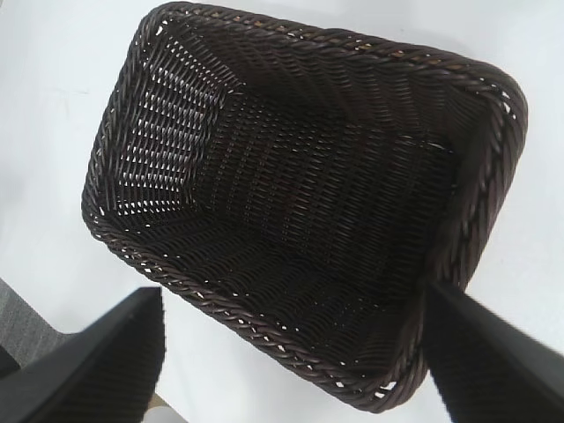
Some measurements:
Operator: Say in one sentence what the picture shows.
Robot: A dark rectangular wicker-style basket with nothing in it rests on a white surface, seen from above between two gripper fingers.
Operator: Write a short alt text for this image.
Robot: Empty dark woven basket on a white surface
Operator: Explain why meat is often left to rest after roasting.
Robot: Resting helps the meat keep more of its juices when it is cut.
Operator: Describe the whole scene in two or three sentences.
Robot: An empty, dark brown woven basket with braided rims sits at an angle on a white surface. Dark, blurry gripper fingers reach in from the lower left and lower right. A patch of grey shows at the left edge, beyond the white surface.
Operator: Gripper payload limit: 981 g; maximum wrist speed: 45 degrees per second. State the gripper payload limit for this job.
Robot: 981 g
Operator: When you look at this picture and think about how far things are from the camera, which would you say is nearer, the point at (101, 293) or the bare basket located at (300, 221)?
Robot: bare basket located at (300, 221)
